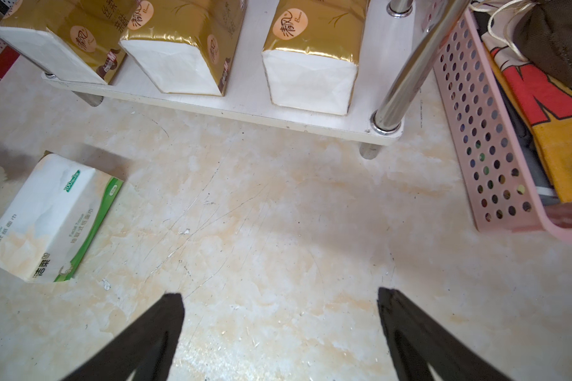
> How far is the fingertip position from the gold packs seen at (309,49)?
7.1 inches
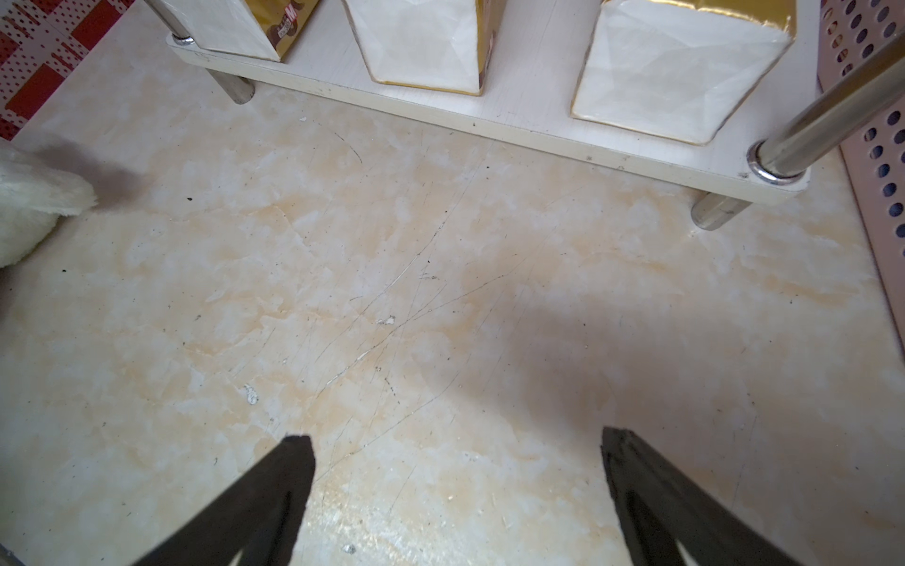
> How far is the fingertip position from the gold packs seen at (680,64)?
8.0 inches
